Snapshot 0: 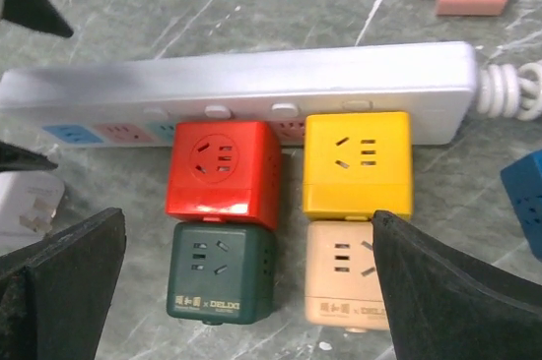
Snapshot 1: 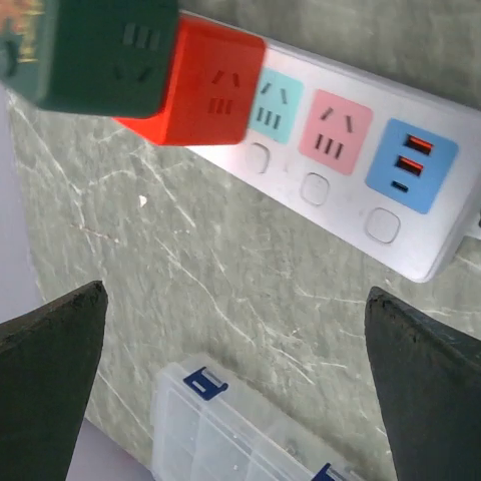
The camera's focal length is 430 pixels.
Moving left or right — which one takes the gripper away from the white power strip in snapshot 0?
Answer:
Right.
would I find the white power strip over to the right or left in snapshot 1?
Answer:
Right.
